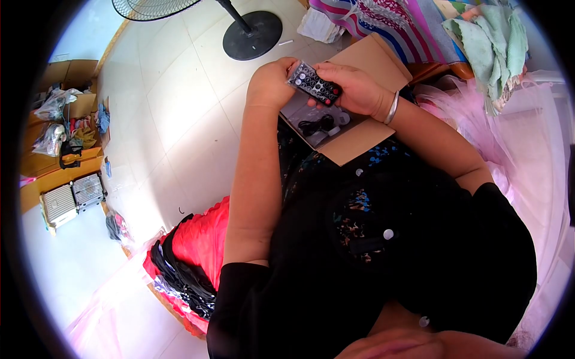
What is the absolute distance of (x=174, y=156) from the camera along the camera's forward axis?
43.61 inches

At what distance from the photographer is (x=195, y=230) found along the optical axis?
69.2 centimetres

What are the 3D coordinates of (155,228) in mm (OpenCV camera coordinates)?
(-1419, 417, 1337)

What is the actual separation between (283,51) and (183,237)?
42.50 inches

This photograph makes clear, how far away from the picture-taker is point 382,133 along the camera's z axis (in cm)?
27.0

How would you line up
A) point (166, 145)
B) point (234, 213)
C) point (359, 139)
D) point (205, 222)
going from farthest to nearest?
point (166, 145)
point (205, 222)
point (359, 139)
point (234, 213)

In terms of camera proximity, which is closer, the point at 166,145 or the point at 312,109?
the point at 312,109

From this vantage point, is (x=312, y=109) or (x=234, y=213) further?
(x=312, y=109)

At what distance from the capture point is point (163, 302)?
1.710 m

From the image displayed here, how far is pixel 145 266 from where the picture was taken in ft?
2.772

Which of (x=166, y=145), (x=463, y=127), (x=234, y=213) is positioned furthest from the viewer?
(x=166, y=145)

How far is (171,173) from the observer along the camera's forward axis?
115.9 cm

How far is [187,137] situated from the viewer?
104.7 centimetres

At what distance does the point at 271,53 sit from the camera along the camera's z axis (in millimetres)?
812

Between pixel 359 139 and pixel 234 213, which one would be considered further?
pixel 359 139

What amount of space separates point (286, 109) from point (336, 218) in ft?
1.038

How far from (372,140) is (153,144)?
5.283 ft

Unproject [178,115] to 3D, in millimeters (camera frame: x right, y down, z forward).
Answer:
(-874, -490, 1018)

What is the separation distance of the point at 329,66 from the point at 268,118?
0.417ft

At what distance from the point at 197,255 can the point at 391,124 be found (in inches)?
34.08

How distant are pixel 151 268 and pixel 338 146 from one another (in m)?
1.362

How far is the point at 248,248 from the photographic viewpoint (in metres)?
0.234

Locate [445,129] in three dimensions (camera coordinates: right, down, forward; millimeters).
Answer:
(223, -87, 213)
